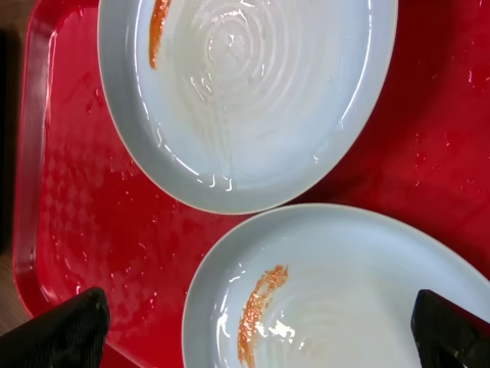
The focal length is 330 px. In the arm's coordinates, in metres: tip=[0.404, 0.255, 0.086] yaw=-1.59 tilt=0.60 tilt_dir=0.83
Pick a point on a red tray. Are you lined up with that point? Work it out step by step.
Red tray: at (466, 163)
Spot straight below the gripper: (337, 243)
Offset right in the image ≈ 0.057 m
Offset up in the image ≈ 0.041 m
Image right, in the arm's axes = (cos(yaw), sin(yaw)) = (cos(-1.59), sin(-1.59)) = (-0.019, -1.000)
Image up, in the arm's axes = (-sin(yaw), cos(yaw)) = (1.000, -0.019)
Move = offset right × image right + offset up × image up = 0.057 × (-0.019, -1.000) + 0.041 × (1.000, -0.019) = (0.040, -0.058) m
Goal = tip + move = (0.404, 0.255) + (0.040, -0.058) = (0.444, 0.197) m
Length of the move = √(0.040² + (-0.058)²) = 0.070 m
Lined up (within 0.02 m)? 0.070 ≥ 0.02, so no
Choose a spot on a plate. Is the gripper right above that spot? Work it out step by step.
Plate: at (343, 264)
Spot straight below the gripper: (337, 243)
Offset right in the image ≈ 0.003 m
Offset up in the image ≈ -0.011 m
Image right, in the arm's axes = (cos(yaw), sin(yaw)) = (cos(-1.59), sin(-1.59)) = (-0.019, -1.000)
Image up, in the arm's axes = (-sin(yaw), cos(yaw)) = (1.000, -0.019)
Move = offset right × image right + offset up × image up = 0.003 × (-0.019, -1.000) + (-0.011) × (1.000, -0.019) = (-0.011, -0.003) m
Goal = tip + move = (0.404, 0.255) + (-0.011, -0.003) = (0.393, 0.252) m
Length of the move = √((-0.011)² + (-0.003)²) = 0.011 m
Lined up (within 0.02 m)? 0.011 < 0.02, so yes
